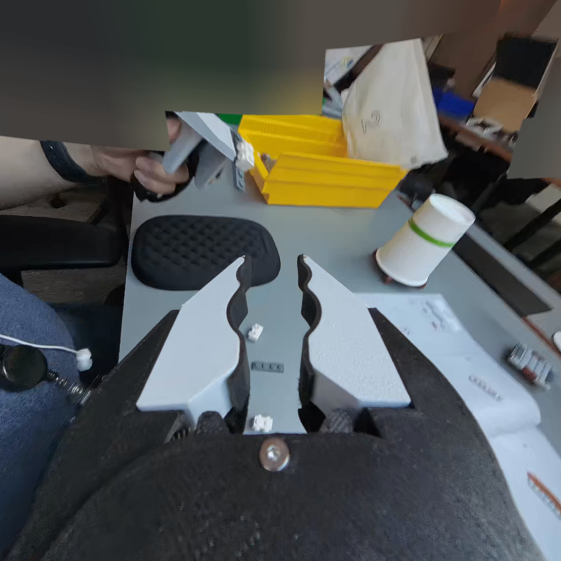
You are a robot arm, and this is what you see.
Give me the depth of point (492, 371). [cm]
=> Roughly 32.3 cm
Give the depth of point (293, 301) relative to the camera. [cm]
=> Roughly 32.6 cm
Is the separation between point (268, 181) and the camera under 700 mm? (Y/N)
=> Y
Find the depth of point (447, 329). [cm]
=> Roughly 36.4 cm
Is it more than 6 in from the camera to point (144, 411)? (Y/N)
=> N
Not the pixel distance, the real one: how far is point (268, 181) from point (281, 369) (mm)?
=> Roughly 297 mm
